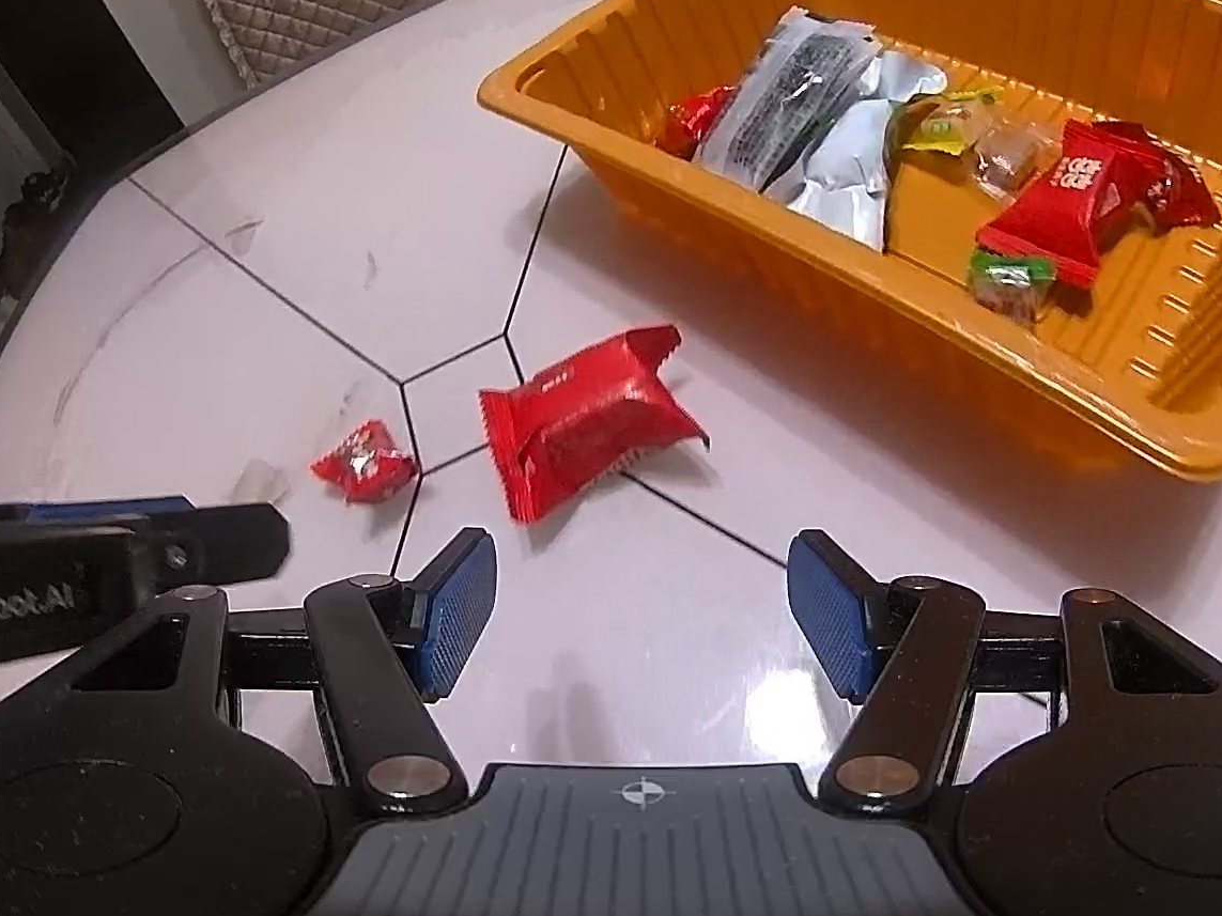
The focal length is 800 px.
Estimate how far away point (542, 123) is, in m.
0.259
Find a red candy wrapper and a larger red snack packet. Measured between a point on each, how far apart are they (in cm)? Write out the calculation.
Red candy wrapper: at (599, 408), depth ≈ 22.7 cm
Larger red snack packet: at (1068, 211), depth ≈ 23.3 cm
Gap in the image plane ≈ 16.4 cm
Depth gap = 23.3 − 22.7 = 0.6 cm
Distance = √(gap in the image plane² + depth gap²) = √(16.4² + 0.6²) = 16.4 cm
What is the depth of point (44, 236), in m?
2.118
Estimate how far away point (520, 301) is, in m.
0.308
